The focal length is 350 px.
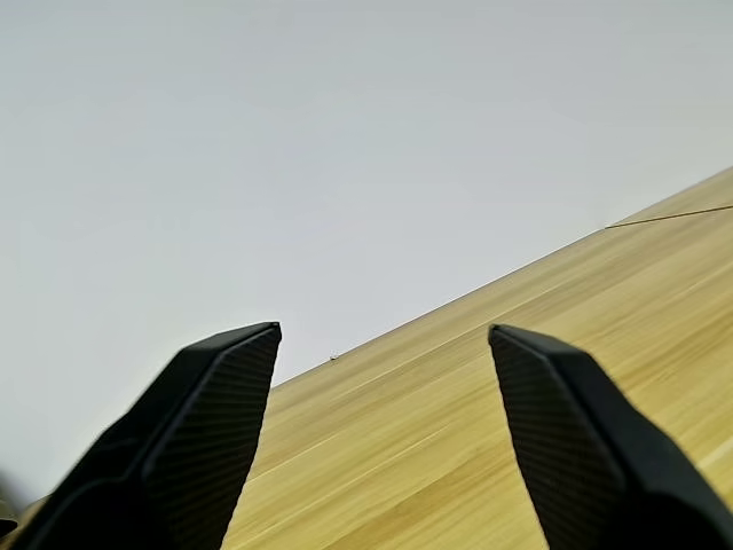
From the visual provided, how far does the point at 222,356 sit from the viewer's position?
69mm

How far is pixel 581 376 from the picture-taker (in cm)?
6.4

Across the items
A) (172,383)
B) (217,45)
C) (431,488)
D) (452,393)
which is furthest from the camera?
(217,45)

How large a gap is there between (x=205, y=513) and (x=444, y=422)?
38.3cm

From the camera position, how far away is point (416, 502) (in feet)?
1.028

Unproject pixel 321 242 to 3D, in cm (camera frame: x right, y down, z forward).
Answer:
(-10.6, -11.5, 72.1)

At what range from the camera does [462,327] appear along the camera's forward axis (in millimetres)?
672

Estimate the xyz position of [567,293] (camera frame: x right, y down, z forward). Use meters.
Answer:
(0.350, -0.006, 0.623)

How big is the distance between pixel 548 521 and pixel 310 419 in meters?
0.510

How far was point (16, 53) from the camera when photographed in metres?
0.547

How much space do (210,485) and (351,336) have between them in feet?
2.325

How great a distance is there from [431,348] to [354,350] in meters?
0.211

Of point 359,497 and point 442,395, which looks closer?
point 359,497

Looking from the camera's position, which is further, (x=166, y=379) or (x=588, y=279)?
(x=588, y=279)

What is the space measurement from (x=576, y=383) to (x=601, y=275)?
698 mm

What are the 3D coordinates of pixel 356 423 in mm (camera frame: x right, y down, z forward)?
(-22, 176, 483)

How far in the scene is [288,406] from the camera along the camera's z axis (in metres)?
0.630

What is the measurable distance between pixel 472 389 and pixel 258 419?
1.339 feet

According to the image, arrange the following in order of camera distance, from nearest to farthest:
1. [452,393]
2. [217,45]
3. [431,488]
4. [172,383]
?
1. [172,383]
2. [431,488]
3. [452,393]
4. [217,45]

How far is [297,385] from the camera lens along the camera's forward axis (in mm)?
707

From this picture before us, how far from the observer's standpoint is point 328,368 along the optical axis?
0.728 metres

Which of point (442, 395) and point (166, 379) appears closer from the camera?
point (166, 379)

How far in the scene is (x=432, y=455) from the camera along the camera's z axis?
14.35 inches
